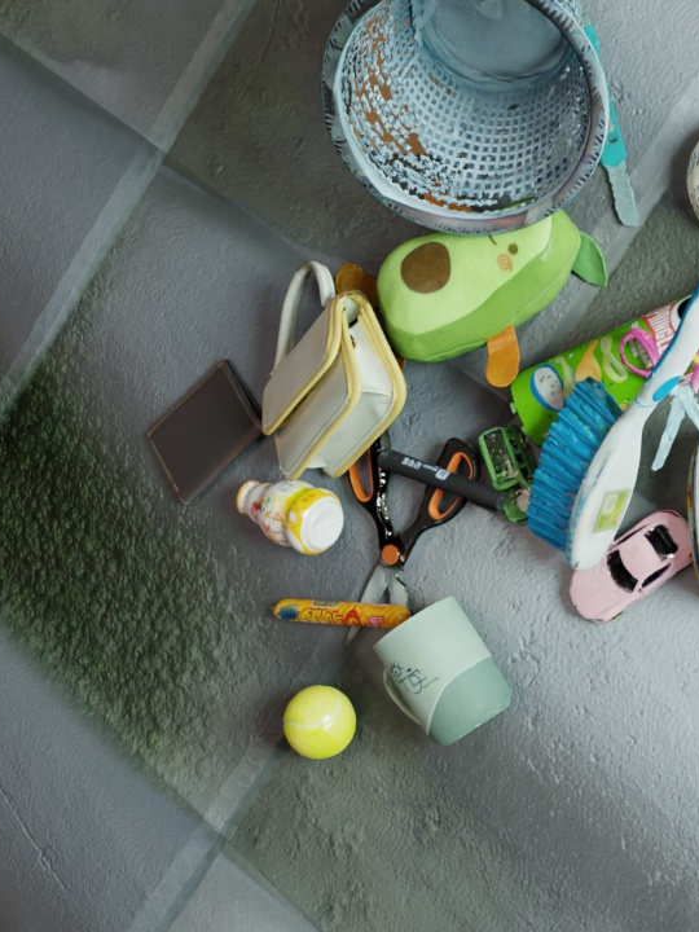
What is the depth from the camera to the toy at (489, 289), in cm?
105.0
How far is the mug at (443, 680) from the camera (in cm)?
103.0
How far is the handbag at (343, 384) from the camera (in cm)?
108.5
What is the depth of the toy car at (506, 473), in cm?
104.6
